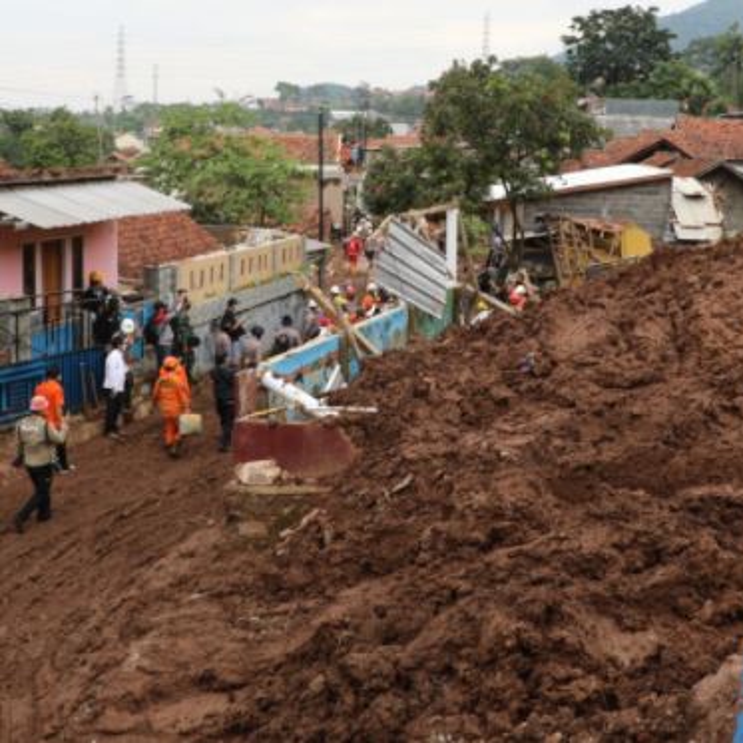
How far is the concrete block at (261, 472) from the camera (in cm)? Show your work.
Edges: (234, 471), (282, 471)
True span: about 37.4 cm
Apparent span = 282 - 234 = 48 px
Focal length: about 1510 px
Depth = focal length * true span / apparent span = 1510 * 37.4 / 48 = 1176.5 cm
